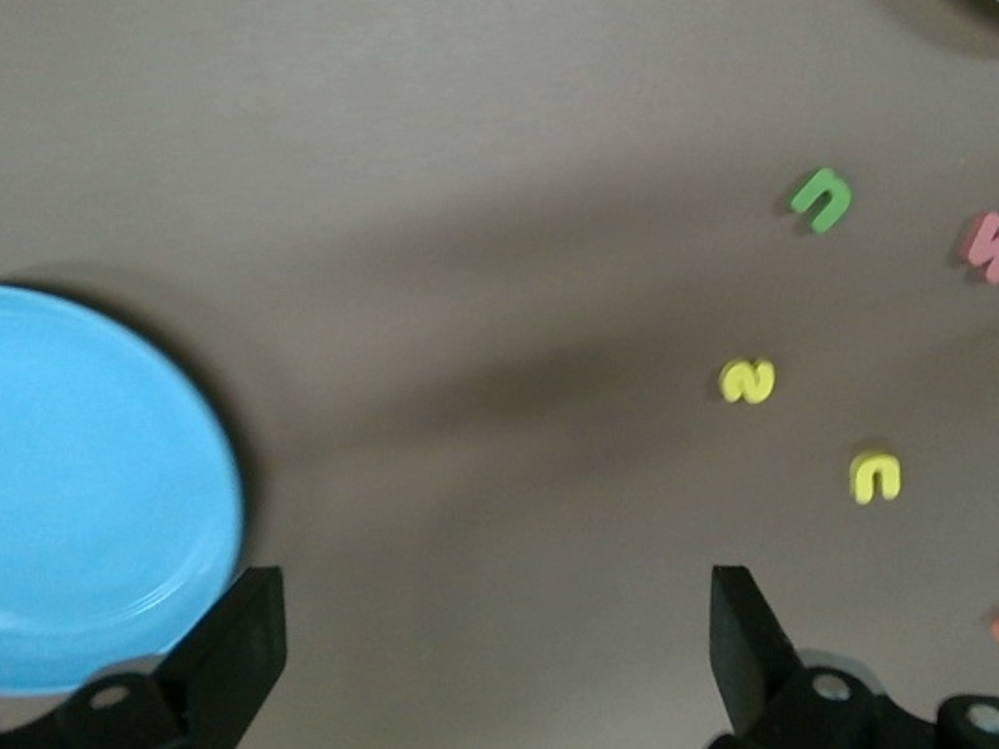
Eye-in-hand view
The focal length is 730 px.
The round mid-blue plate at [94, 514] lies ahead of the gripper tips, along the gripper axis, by 17.0 cm.
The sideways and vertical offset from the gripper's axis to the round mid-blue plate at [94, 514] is 20.3 cm left and 5.0 cm down.
